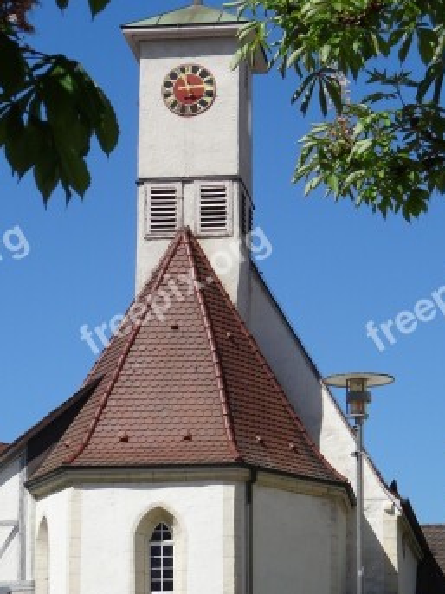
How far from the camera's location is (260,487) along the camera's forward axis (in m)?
32.0

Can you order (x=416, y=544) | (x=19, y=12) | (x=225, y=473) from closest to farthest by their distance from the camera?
(x=19, y=12)
(x=225, y=473)
(x=416, y=544)

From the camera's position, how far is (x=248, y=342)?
36.3m

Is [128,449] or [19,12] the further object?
[128,449]

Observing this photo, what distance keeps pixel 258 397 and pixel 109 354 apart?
4358mm

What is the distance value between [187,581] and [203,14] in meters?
17.2

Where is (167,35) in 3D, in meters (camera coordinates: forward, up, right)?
(41.12, 7.09, -1.50)

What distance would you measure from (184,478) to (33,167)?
27.6m

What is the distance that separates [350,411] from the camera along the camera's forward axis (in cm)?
2194

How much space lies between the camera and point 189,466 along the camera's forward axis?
31.5 m

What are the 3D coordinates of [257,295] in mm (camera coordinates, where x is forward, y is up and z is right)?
(39025, 43, 897)

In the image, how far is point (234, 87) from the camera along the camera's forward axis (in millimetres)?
40754

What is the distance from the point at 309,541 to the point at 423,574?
16668 millimetres

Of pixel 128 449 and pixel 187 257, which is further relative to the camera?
pixel 187 257

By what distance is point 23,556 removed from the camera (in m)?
35.0

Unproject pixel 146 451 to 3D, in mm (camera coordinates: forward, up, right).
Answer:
(31999, -3284, -1624)

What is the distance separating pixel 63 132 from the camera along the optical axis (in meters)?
4.24

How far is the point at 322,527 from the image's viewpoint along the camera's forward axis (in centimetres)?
3362

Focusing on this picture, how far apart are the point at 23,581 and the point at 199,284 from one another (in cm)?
822

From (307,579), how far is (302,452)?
2.88 m

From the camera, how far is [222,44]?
135 ft

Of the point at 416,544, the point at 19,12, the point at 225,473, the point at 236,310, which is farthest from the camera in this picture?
the point at 416,544
